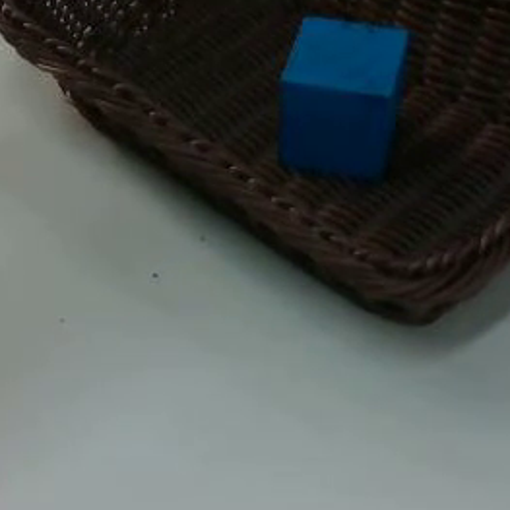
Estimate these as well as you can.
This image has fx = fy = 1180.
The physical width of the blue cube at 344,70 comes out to 5 centimetres.
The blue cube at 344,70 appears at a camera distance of 52 centimetres.
